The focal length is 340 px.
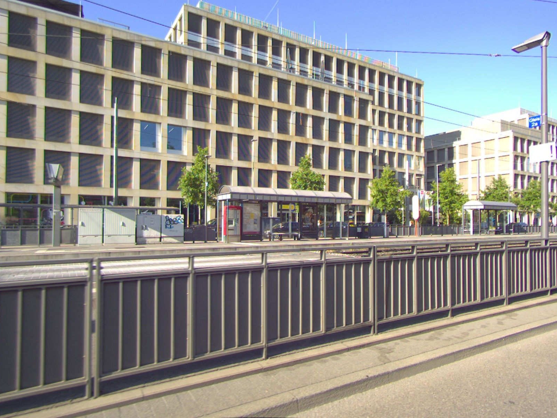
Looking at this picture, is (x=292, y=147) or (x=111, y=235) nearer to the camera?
(x=111, y=235)

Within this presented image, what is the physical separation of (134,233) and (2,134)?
68.7 feet

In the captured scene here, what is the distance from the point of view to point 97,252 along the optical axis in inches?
467

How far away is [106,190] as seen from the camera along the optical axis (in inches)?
1255

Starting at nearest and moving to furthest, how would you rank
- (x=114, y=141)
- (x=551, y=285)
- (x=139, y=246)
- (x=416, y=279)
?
1. (x=416, y=279)
2. (x=551, y=285)
3. (x=139, y=246)
4. (x=114, y=141)

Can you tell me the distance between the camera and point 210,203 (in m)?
31.0

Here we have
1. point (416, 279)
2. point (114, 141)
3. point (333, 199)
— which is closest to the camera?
point (416, 279)

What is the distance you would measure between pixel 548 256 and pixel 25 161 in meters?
35.3

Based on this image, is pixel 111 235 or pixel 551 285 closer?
pixel 551 285

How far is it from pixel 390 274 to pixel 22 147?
113ft

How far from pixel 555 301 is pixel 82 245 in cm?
1594

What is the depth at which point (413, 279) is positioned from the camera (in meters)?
4.36

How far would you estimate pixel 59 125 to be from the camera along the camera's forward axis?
3019cm

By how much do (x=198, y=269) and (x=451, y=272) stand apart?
23.3ft

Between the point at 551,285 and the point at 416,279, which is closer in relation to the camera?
the point at 416,279

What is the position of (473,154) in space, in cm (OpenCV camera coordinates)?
(4349, -1160, 7901)

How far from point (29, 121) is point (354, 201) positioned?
39.0 metres

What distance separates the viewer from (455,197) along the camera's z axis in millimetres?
49069

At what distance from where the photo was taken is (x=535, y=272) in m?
6.12

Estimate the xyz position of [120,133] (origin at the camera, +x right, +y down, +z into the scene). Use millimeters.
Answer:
(-15527, -7101, 32947)

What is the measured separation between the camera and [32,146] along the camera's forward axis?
28.8 m

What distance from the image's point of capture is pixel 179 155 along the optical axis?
35762 mm

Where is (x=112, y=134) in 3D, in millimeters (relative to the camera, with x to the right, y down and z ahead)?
(-13853, -5951, 27929)
